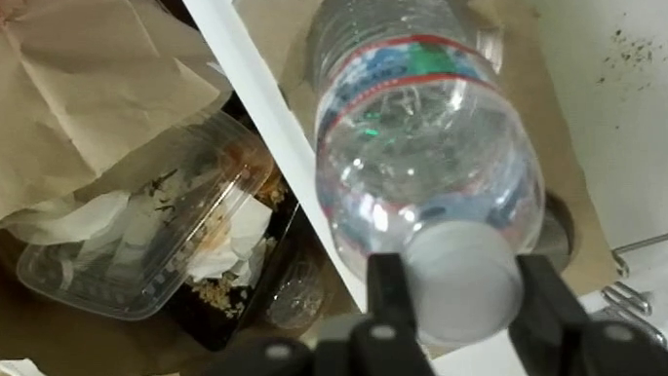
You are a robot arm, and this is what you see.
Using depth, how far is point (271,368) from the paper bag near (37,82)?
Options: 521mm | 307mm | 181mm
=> 521mm
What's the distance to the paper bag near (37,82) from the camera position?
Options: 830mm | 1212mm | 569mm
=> 569mm
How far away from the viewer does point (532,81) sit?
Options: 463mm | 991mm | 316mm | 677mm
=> 316mm
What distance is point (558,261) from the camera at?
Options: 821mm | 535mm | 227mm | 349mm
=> 349mm
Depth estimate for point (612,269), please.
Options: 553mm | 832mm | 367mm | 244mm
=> 367mm
